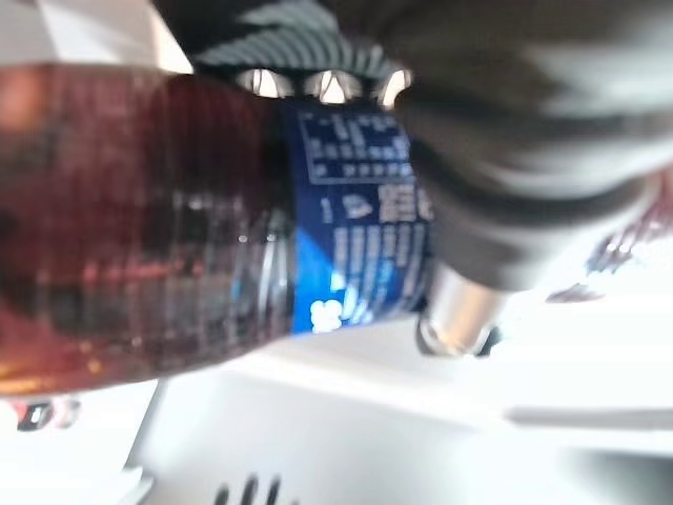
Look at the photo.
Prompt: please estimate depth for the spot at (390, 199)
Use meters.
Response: roughly 0.08 m

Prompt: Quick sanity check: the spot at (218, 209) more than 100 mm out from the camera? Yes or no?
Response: no

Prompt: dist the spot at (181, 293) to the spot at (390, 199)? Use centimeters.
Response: roughly 5 cm

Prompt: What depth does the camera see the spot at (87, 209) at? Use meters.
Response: roughly 0.06 m

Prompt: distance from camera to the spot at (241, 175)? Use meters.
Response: roughly 0.07 m

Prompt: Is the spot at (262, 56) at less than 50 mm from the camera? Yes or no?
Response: no

